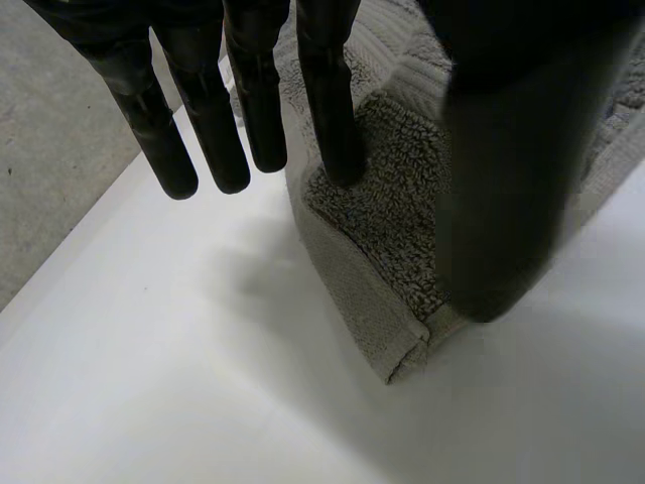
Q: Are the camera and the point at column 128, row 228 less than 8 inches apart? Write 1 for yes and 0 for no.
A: 0
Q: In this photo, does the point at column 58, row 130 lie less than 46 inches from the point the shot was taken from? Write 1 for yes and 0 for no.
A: 1
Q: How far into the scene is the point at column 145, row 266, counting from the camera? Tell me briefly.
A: Somewhere near 11 inches.
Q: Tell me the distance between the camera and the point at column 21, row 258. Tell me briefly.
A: Roughly 21 inches.
